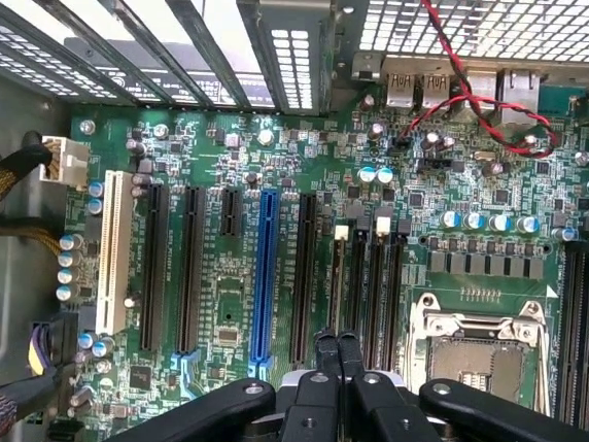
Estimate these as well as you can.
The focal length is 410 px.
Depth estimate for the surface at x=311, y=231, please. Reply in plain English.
The depth is 21.4 cm.

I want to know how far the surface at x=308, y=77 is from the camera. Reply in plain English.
That's 16.5 cm.

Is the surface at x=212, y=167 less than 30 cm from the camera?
yes

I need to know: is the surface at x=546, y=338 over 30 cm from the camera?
no

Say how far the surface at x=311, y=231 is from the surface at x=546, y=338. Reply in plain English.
Roughly 13.9 cm.

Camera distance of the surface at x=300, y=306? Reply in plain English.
I'd say 21.3 cm.

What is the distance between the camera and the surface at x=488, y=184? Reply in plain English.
Roughly 21.7 cm.

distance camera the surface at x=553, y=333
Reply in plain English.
It's 21.3 cm away.

